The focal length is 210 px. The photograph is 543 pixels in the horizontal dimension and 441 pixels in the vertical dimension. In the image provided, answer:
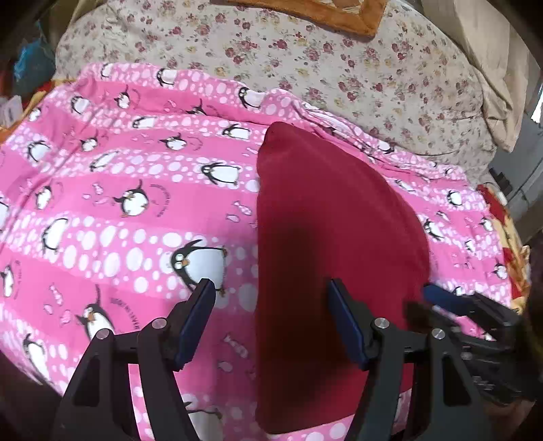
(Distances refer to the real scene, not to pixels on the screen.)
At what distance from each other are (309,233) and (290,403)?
0.377 ft

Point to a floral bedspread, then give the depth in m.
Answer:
(339, 68), 0.356 m

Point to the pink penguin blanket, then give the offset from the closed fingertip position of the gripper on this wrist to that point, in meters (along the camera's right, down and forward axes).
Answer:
(118, 210), offset (-0.167, -0.053, 0.054)

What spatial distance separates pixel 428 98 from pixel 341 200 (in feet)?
1.87

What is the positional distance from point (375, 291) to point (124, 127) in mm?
472

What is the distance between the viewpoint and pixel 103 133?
0.887 ft

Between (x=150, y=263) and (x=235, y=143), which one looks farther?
(x=235, y=143)

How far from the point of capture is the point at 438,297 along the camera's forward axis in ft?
0.48

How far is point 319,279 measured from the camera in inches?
5.06

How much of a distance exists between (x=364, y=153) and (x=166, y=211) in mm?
408

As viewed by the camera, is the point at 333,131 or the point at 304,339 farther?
the point at 333,131

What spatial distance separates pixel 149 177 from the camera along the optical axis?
0.735 ft

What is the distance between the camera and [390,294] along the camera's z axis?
0.448 ft

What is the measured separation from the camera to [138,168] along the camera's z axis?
0.23 meters

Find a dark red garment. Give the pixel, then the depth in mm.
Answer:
(325, 244), 140 mm

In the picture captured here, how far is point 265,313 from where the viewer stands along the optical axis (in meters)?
0.12

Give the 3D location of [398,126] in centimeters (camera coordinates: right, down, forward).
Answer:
(31.3, -24.9, 40.1)

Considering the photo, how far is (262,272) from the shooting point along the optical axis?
132mm

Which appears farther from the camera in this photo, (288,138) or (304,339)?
(288,138)

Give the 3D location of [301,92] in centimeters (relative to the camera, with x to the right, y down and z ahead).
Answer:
(6.1, -27.6, 35.9)
